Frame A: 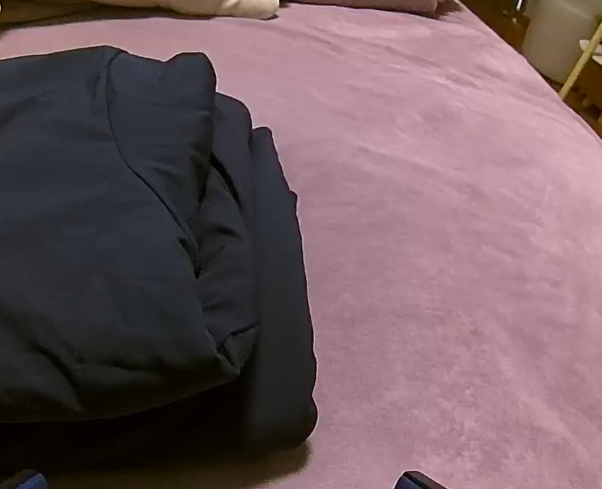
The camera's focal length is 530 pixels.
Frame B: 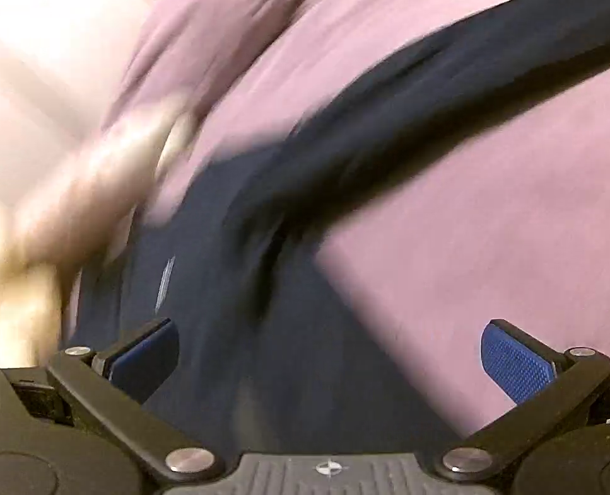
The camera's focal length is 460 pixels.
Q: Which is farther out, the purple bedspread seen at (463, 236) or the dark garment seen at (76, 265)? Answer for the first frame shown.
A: The purple bedspread, I'd say.
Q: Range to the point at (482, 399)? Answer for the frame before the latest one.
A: About 315 mm from the camera.
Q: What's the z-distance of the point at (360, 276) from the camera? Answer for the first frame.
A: Looks like 380 mm.
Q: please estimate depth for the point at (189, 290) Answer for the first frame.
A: Roughly 211 mm from the viewpoint.
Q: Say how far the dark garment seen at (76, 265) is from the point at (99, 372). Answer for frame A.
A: approx 50 mm
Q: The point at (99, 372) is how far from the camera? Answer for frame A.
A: 192 mm, roughly.
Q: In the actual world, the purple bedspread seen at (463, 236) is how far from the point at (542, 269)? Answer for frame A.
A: I'd say 74 mm.
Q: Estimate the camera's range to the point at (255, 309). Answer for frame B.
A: Depth: 364 mm.
